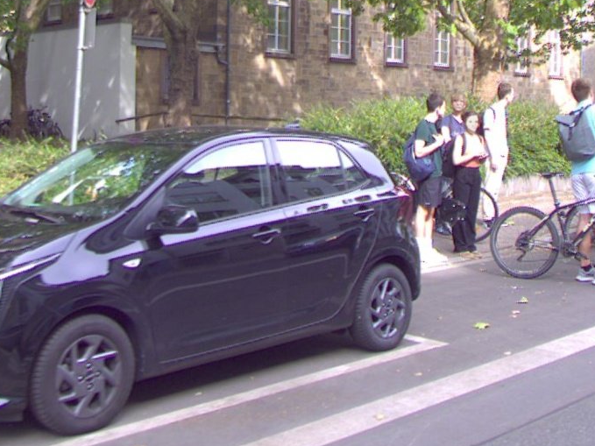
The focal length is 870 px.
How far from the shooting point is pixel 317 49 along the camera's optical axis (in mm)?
33744

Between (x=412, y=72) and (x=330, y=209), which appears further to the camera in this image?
(x=412, y=72)

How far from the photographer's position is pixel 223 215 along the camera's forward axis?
4985mm

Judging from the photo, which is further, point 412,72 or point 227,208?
point 412,72

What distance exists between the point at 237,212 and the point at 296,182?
0.86m

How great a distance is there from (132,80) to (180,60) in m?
5.77

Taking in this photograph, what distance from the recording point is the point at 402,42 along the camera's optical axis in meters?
38.2

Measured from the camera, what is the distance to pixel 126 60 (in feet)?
88.3

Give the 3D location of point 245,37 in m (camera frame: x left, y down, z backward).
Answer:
(1.87, -6.47, -30.94)

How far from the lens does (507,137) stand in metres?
12.1

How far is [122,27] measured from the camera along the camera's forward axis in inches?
1050

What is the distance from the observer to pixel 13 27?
25.9m

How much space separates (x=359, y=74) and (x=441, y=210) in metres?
26.2

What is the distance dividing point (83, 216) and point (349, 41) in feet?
105

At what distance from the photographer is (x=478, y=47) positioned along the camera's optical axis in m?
15.9

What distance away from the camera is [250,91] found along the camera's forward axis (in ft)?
103

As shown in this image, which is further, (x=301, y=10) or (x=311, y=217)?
(x=301, y=10)

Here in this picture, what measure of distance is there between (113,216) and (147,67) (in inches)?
956

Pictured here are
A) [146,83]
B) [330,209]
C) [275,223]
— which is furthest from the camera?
[146,83]

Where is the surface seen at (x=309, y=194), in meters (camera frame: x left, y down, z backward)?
(-0.08, -0.21, -6.29)

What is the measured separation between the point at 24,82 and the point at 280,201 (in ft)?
91.7

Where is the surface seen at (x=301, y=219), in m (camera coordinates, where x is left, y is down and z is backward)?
(-0.02, -0.03, -5.28)

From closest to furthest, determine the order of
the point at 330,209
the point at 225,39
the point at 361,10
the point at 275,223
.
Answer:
the point at 275,223
the point at 330,209
the point at 225,39
the point at 361,10
